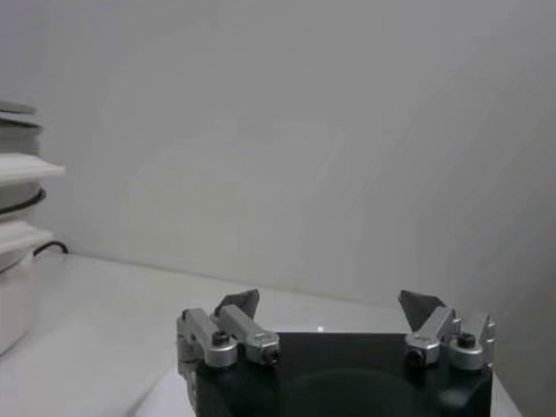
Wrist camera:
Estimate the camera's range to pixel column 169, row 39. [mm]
583

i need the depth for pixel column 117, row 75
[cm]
61.0

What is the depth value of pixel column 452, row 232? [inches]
21.5

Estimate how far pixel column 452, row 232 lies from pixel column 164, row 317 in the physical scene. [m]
0.428

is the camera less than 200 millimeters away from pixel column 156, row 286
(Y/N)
N

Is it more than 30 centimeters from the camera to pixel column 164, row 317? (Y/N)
Y

